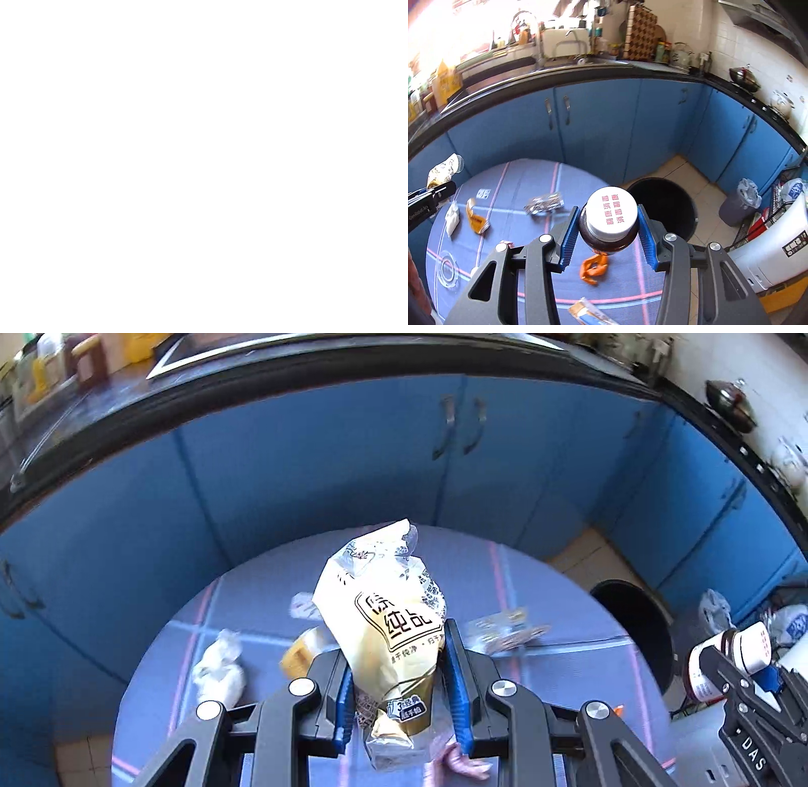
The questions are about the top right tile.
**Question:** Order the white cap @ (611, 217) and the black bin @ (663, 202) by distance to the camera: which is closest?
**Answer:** The white cap.

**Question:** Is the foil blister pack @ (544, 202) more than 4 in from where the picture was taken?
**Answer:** Yes.

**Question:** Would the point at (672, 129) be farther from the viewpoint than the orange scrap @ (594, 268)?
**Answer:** Yes.

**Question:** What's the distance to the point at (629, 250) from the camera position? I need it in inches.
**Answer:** 9.3 in.

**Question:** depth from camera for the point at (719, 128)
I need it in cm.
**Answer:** 92.1 cm.

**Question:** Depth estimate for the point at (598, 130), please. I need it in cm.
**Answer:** 63.1 cm.

